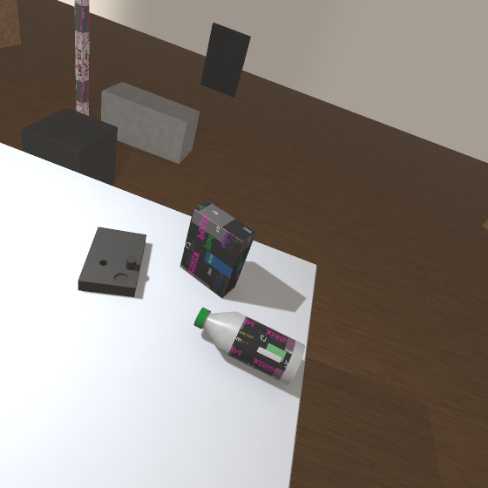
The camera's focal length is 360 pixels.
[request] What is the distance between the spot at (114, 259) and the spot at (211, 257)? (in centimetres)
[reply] 16cm.
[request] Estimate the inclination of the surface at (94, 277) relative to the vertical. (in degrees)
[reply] 89°.
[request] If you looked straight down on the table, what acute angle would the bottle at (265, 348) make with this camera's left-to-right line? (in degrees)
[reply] 20°.
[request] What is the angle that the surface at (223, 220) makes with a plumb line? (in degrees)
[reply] 90°.
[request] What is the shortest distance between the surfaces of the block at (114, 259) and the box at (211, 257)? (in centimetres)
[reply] 7cm.
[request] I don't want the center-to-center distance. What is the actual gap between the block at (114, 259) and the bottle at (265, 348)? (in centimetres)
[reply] 11cm.
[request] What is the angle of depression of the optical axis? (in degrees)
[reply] 38°.
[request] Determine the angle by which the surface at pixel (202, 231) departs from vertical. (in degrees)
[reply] 0°.
